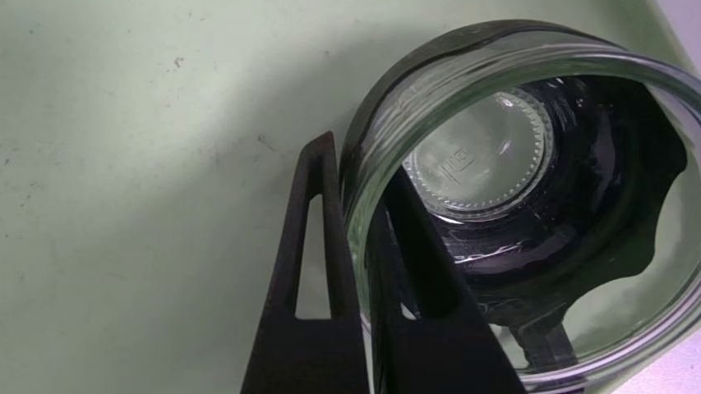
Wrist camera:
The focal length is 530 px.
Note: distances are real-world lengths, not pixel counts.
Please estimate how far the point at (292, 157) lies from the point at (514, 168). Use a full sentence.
The distance of the point at (292, 157) from the point at (514, 168) is about 2.3 inches.
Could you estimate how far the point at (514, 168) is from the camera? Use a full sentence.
Along the camera's viewing axis, the point at (514, 168) is 5.7 inches out.
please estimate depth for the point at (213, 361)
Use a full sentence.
The z-distance from the camera to the point at (213, 361) is 6.0 inches.
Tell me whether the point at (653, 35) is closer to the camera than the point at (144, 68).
No.
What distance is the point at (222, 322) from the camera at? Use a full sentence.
From where the picture was taken, the point at (222, 322) is about 6.0 inches away.
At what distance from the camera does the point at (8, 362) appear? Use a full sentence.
The z-distance from the camera to the point at (8, 362) is 5.6 inches.
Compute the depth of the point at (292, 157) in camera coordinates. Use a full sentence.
From the viewpoint of this photo, the point at (292, 157) is 5.9 inches away.
